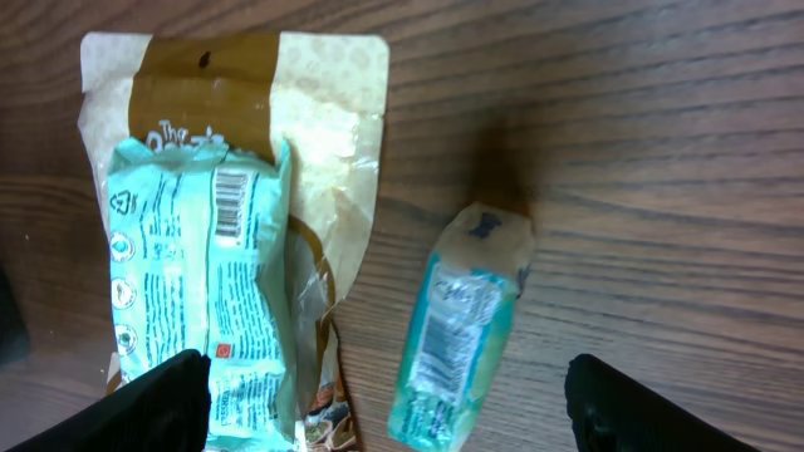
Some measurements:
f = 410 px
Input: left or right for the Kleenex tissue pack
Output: Right.
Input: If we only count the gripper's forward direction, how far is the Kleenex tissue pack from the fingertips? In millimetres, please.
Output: 17 mm.
